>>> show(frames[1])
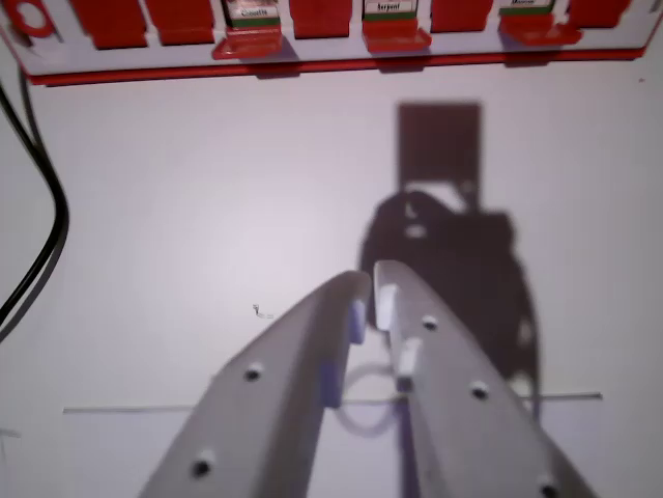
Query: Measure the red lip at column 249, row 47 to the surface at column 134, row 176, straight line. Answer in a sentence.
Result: A string stretched from the red lip at column 249, row 47 to the surface at column 134, row 176 would measure 9.2 centimeters.
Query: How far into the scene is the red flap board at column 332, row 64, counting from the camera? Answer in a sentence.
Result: Seen from the camera, the red flap board at column 332, row 64 lies at a depth of 18.7 centimeters.
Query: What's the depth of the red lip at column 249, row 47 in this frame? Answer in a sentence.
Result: In this image, the depth of the red lip at column 249, row 47 is roughly 17.0 centimeters.
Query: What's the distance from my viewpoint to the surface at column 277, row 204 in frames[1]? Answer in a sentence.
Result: Measured from the camera, the surface at column 277, row 204 in frames[1] is 19.5 centimeters away.
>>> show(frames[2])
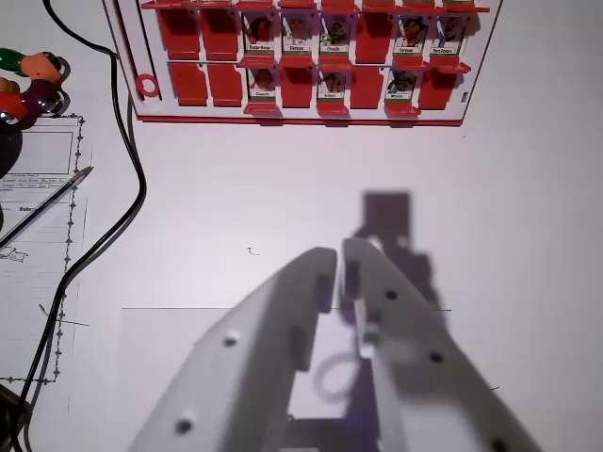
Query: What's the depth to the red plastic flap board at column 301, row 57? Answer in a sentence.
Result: The depth of the red plastic flap board at column 301, row 57 is 28.3 centimeters.
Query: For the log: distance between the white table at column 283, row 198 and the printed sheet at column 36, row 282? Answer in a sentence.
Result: Measured in 3D, the distance from the white table at column 283, row 198 to the printed sheet at column 36, row 282 is 23.5 centimeters.
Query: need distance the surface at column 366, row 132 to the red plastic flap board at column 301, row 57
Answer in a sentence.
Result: The distance from the surface at column 366, row 132 to the red plastic flap board at column 301, row 57 is 9.5 centimeters.
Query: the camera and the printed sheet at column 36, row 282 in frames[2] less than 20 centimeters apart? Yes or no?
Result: no
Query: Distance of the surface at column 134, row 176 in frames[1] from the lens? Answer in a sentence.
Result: The surface at column 134, row 176 in frames[1] is at a depth of 19.4 centimeters.
